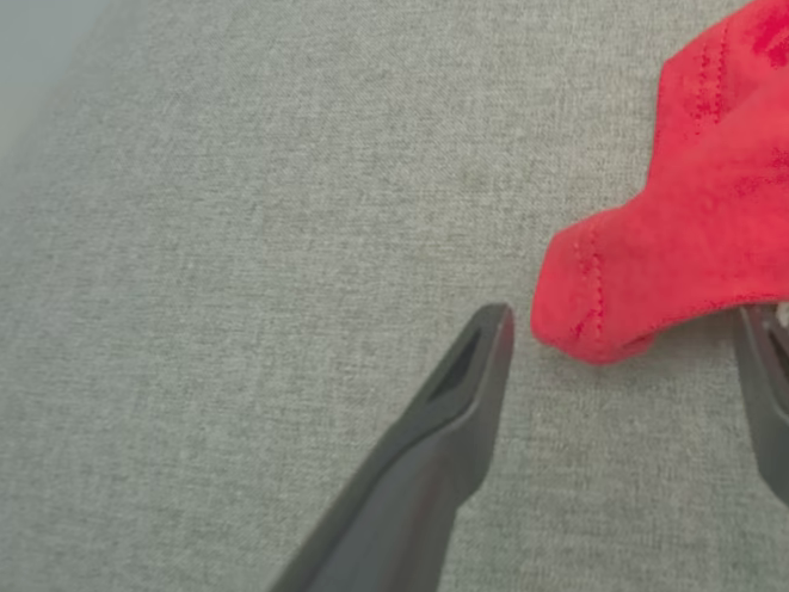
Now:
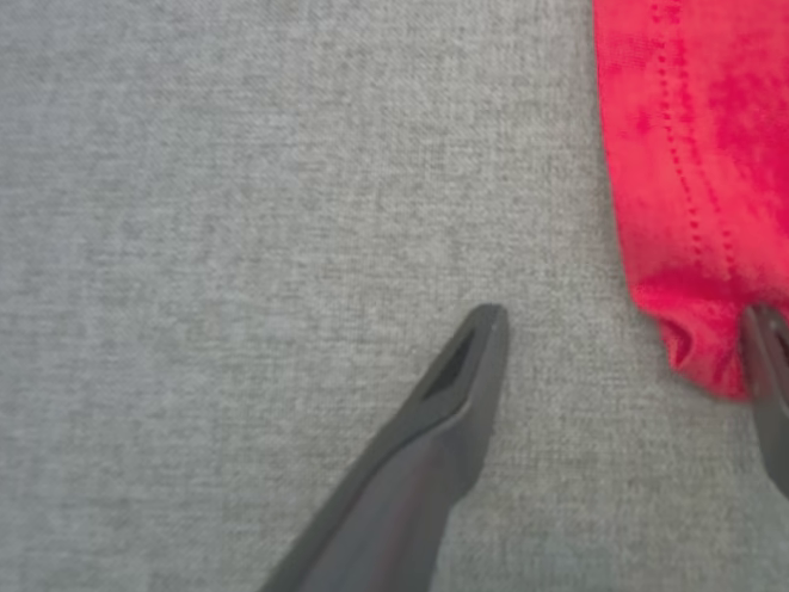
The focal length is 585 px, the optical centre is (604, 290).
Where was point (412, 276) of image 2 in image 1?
[569, 390]
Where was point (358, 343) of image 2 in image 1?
[529, 440]
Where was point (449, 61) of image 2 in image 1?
hidden
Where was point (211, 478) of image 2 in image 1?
hidden
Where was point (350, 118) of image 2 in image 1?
[524, 268]
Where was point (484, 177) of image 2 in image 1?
hidden
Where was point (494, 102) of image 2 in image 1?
hidden
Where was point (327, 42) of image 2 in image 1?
[507, 208]
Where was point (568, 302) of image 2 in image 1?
[687, 416]
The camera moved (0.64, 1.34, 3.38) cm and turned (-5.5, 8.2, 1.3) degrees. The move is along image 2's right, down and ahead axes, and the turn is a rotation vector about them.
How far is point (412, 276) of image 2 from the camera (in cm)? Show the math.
Same point in image 1: (569, 390)
Lens distortion: small
Without the rotation = (569, 390) rotated by (5.5, -8.2, -1.3) degrees = (486, 336)
Parallax in x = 486 - 412 = 74 px
Pixels from centre = 486 - 604 = -118 px
Depth = (focal length × move right - pixels from centre × move ahead) / parallax = (585 × 0.64 - (-118) × 3.38) / 74 = (374.4 - (-398.84)) / 74 = 773.24 / 74 = 10.4 cm
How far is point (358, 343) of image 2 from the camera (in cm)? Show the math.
Same point in image 1: (529, 440)
Lens distortion: small
Without the rotation = (529, 440) rotated by (5.5, -8.2, -1.3) degrees = (447, 387)
Parallax in x = 447 - 358 = 89 px
Pixels from centre = 447 - 604 = -157 px
Depth = (focal length × move right - pixels from centre × move ahead) / parallax = (585 × 0.64 - (-157) × 3.38) / 89 = (374.4 - (-530.66)) / 89 = 905.06 / 89 = 10.2 cm
